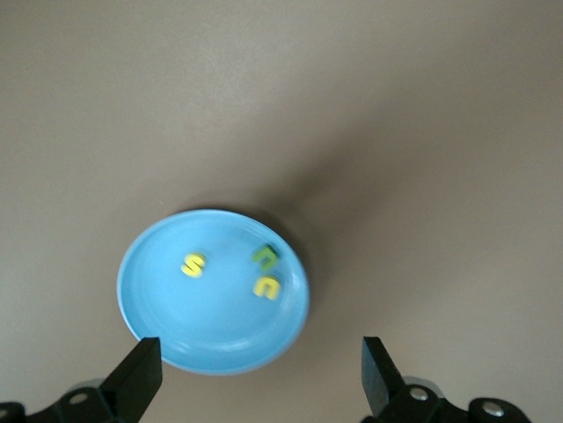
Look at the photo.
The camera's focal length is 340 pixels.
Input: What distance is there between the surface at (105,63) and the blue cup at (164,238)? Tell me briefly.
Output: I don't see any blue cup in this image.
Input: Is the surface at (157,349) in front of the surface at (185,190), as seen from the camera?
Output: yes
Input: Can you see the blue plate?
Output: yes
